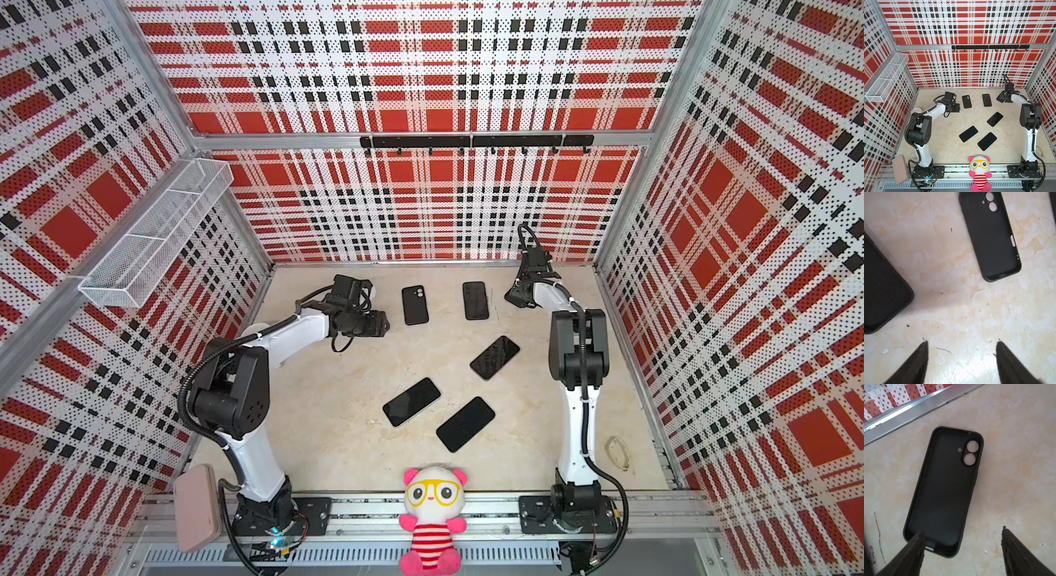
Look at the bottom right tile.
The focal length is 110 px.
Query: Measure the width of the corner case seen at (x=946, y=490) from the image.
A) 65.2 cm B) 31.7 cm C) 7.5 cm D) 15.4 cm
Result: C
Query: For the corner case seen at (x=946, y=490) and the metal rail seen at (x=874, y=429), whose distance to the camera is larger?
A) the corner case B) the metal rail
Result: B
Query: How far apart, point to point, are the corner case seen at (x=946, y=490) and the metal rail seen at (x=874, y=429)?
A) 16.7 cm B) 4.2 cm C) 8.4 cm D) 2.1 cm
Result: A
